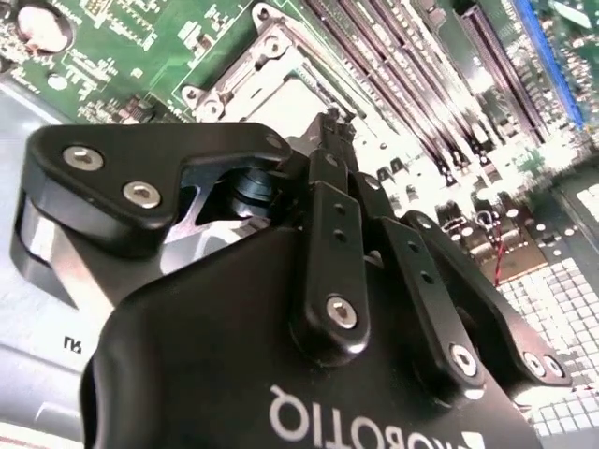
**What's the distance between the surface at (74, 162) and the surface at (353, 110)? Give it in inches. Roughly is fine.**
approx. 6 in

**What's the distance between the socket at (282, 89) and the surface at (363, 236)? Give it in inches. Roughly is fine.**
approx. 4 in

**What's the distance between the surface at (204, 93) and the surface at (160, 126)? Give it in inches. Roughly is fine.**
approx. 4 in

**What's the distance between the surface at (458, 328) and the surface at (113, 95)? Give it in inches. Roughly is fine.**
approx. 8 in

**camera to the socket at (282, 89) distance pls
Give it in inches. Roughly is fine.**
approx. 7 in

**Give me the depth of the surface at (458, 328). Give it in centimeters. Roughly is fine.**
approx. 8 cm

